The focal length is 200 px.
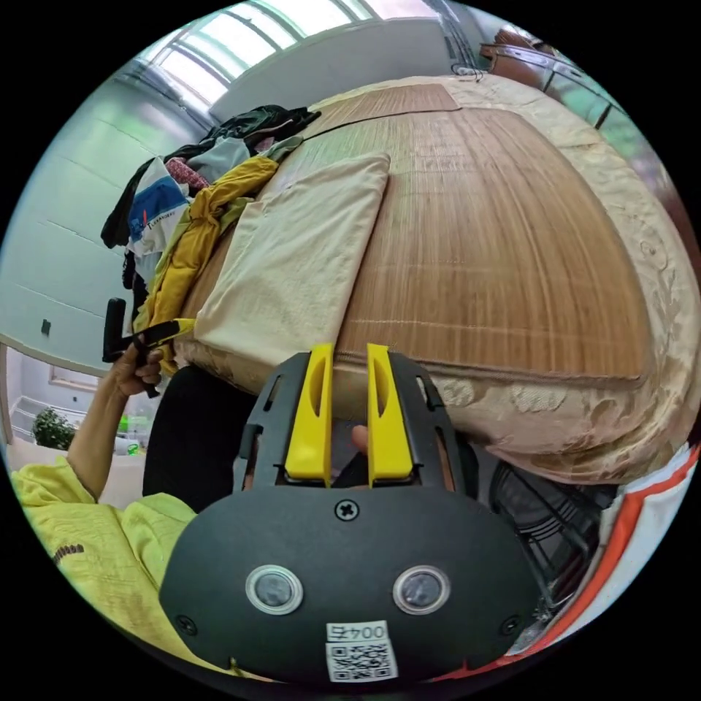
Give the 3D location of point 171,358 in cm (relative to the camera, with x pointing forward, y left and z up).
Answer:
(52.7, 58.5, -0.4)

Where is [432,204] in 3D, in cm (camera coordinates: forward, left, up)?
(25.9, -13.7, 24.7)

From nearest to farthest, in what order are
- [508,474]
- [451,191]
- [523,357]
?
[523,357]
[451,191]
[508,474]

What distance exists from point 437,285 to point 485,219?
0.147 meters

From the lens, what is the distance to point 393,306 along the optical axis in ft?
0.804

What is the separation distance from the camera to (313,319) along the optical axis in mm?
269

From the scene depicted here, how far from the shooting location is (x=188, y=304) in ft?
1.678

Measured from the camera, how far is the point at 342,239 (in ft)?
0.925

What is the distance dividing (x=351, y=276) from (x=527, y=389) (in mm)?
256

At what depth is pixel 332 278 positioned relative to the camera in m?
0.272

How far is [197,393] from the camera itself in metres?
0.448

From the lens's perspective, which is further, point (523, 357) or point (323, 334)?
point (323, 334)

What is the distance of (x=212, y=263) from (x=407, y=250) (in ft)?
1.909

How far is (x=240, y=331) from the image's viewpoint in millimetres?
323

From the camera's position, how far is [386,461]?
0.211 feet

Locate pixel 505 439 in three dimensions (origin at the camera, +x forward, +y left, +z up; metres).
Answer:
(0.194, -0.194, -0.100)

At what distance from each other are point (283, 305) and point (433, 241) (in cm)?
23.8

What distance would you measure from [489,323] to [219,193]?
0.791m

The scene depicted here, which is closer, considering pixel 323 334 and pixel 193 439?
pixel 323 334

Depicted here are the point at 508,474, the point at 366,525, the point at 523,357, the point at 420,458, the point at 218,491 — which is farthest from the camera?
the point at 508,474

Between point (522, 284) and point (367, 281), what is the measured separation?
20.4cm

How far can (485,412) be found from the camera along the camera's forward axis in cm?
18.8

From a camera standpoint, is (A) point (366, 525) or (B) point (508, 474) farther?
(B) point (508, 474)
